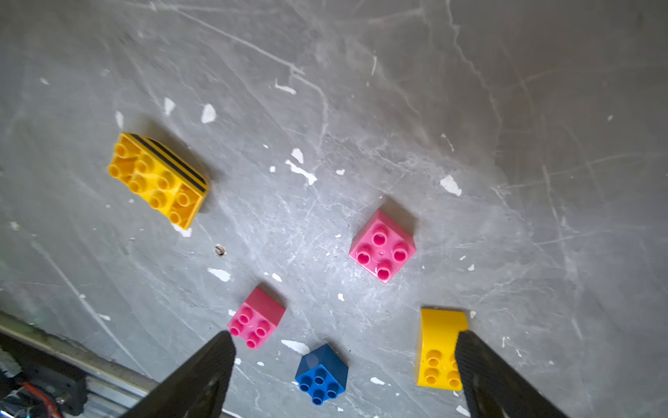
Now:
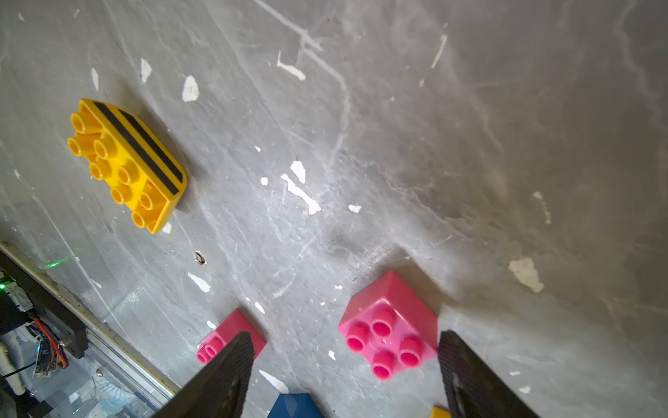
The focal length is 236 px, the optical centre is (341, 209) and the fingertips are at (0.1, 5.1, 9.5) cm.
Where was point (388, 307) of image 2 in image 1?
[381, 224]
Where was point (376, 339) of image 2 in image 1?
[376, 252]
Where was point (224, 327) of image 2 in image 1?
[245, 309]
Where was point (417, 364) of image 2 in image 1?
[406, 259]
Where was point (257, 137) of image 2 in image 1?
[265, 138]
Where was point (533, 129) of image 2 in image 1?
[431, 99]
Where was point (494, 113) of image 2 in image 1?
[410, 94]
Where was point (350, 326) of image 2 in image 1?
[358, 248]
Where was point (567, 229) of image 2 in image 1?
[463, 151]
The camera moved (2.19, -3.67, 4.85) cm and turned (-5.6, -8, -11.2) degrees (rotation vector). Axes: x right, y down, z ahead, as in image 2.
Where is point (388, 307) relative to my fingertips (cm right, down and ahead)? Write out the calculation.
In image 1: (381, 224)
Lens distortion: small
Corrected for the turn = (381, 224) rotated by (5.6, 8, 11.2) degrees = (414, 212)
Disparity in y = 212 - 307 = -95 px
Pixels from centre = 212 - 209 = 3 px
Depth = (focal length × move down - pixels from centre × move ahead) / disparity = (236 × (-3.67) - 3 × 4.85) / (-95) = (-866.12 - 14.55) / (-95) = -880.67 / (-95) = 9.3 cm
Right of the camera ≈ 1.8 cm
Down from the camera ≈ 3.6 cm
Offset = (right, down, depth) - fingertips = (1.8, 3.6, 9.3) - (0.1, 5.1, 9.5) = (1.7, -1.5, -0.2) cm
If I closed now, would that point be between the fingertips? maybe
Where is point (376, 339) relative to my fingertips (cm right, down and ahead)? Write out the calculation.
In image 1: (376, 252)
Lens distortion: small
Corrected for the turn = (376, 252) rotated by (5.6, 8, 11.2) degrees = (403, 239)
Disparity in y = 239 - 339 = -100 px
Pixels from centre = 239 - 209 = 30 px
Depth = (focal length × move down - pixels from centre × move ahead) / disparity = (236 × (-3.67) - 30 × 4.85) / (-100) = (-866.12 - 145.5) / (-100) = -1011.62 / (-100) = 10.1 cm
Right of the camera ≈ 1.5 cm
Down from the camera ≈ 5.2 cm
Offset = (right, down, depth) - fingertips = (1.5, 5.2, 10.1) - (0.1, 5.1, 9.5) = (1.4, 0.1, 0.6) cm
If I closed now, would that point be between the fingertips? yes
